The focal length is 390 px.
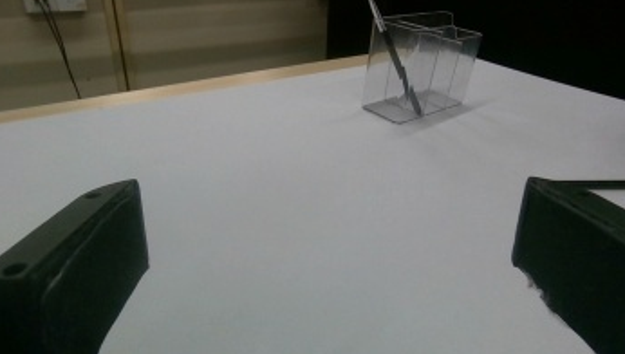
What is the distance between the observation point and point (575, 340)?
20.8 cm

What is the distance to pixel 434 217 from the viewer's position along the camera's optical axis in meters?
0.285

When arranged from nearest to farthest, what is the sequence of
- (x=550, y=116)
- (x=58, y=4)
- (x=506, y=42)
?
(x=550, y=116) < (x=506, y=42) < (x=58, y=4)

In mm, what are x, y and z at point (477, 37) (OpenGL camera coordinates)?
(182, 155, -437)

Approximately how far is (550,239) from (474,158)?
30.2cm

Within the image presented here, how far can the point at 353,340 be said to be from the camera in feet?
0.638

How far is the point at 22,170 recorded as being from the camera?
0.949 ft

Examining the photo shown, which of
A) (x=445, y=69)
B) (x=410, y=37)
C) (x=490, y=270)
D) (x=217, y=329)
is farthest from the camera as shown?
(x=445, y=69)

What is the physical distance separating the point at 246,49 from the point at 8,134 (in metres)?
1.354

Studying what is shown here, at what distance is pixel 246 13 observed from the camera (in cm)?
152.8

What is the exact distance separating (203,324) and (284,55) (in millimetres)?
1641

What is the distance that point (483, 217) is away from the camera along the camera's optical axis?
0.952 ft

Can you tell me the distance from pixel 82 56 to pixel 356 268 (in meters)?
1.408

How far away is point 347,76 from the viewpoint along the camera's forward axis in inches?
21.30

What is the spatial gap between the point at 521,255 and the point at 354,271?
14.9 cm

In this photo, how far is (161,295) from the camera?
205 mm

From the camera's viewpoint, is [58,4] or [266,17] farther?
[266,17]

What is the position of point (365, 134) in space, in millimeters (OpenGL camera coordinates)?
(52, 42, -389)

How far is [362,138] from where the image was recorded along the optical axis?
1.259 ft

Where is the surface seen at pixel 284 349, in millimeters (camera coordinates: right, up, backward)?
(-13, -82, -186)

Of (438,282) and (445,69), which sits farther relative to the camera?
(445,69)

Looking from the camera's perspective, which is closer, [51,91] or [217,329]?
[217,329]

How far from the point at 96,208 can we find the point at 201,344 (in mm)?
130
